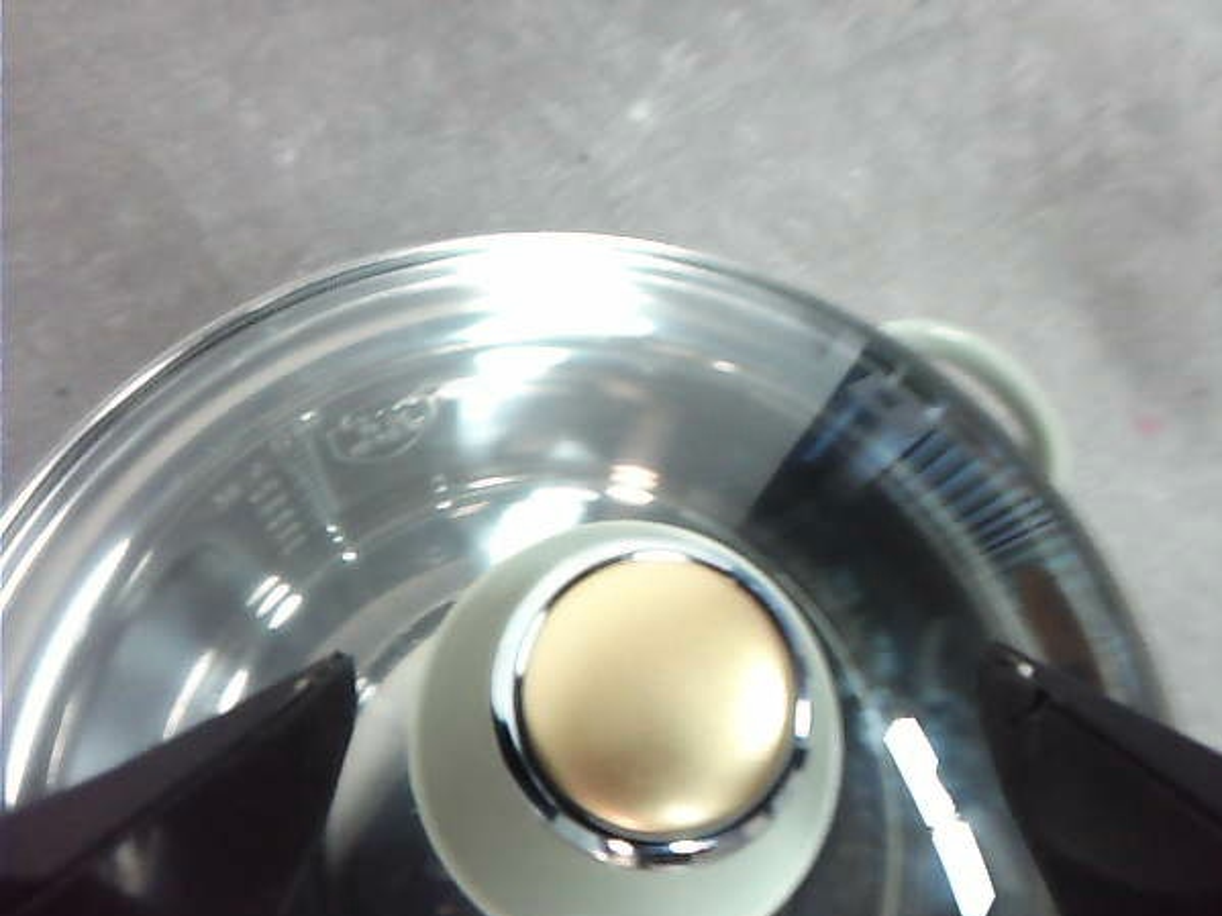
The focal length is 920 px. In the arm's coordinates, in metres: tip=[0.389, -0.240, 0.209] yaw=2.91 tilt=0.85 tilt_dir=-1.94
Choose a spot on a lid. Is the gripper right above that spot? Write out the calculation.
Lid: at (370, 443)
Spot straight below the gripper: (667, 678)
Offset right in the picture ≈ -0.061 m
Offset up in the picture ≈ 0.076 m
Picture right, in the arm's axes = (cos(yaw), sin(yaw)) = (cos(2.91), sin(2.91)) = (-0.973, 0.230)
Picture up, in the arm's axes = (-sin(yaw), cos(yaw)) = (-0.230, -0.973)
Move = offset right * picture right + offset up * picture up = -0.061 * (-0.973, 0.230) + 0.076 * (-0.230, -0.973) = (0.042, -0.088) m
Target = tip + move = (0.389, -0.240) + (0.042, -0.088) = (0.431, -0.328) m
Length of the move = sqrt(0.042^2 + (-0.088)^2) = 0.098 m
Lined up (within 0.02 m)? 0.098 >= 0.02, so no
